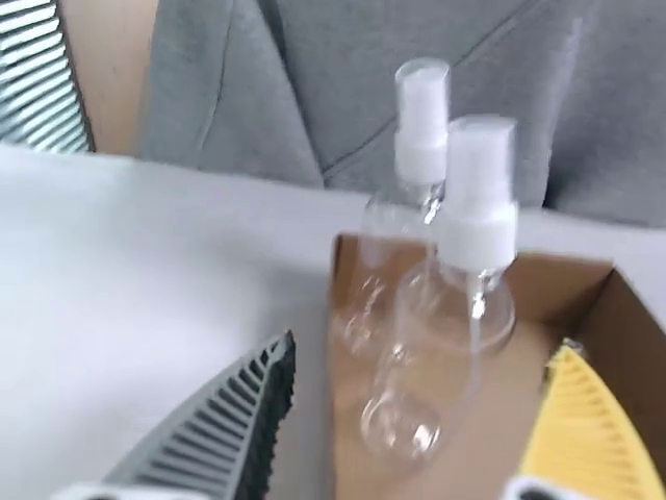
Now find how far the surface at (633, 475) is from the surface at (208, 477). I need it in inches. 2.7 in.
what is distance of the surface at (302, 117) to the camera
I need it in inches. 15.2 in.
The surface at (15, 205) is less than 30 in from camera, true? Yes.
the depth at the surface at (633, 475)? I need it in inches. 2.8 in.
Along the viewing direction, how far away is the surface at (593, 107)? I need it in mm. 348 mm.
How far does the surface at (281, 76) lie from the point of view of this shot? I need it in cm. 35.4 cm.
